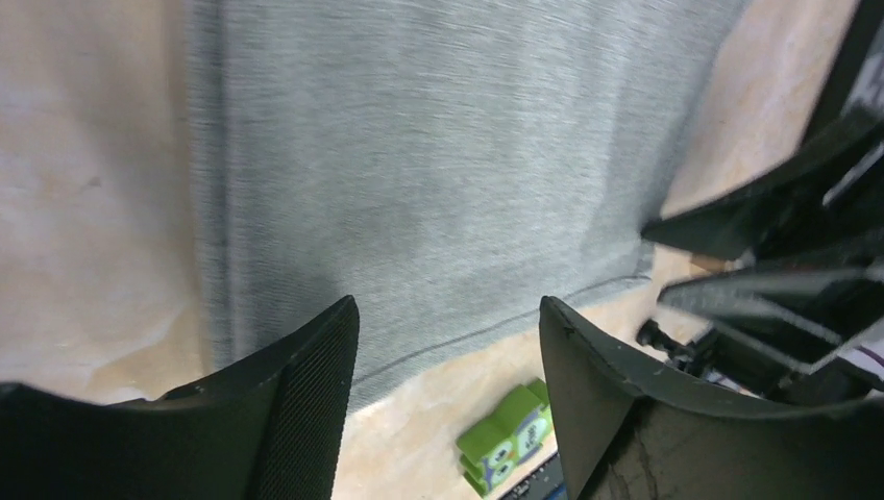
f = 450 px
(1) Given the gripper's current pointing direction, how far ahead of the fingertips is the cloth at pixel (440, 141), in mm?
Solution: ~43 mm
